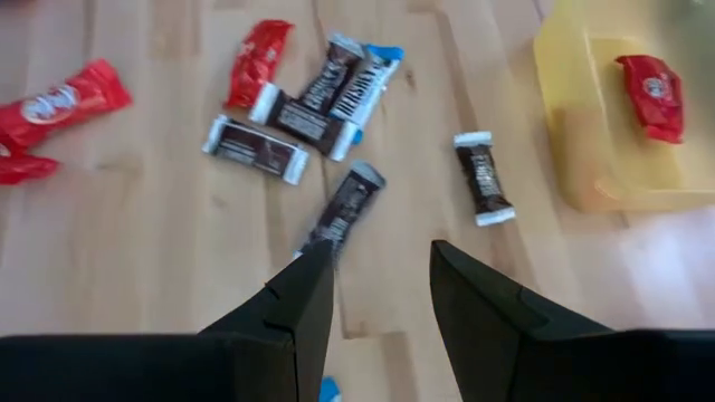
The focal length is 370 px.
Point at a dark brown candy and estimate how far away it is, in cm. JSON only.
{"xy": [341, 212], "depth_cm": 25.7}
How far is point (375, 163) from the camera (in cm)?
28.2
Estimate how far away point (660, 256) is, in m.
0.276
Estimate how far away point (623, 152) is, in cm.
29.8
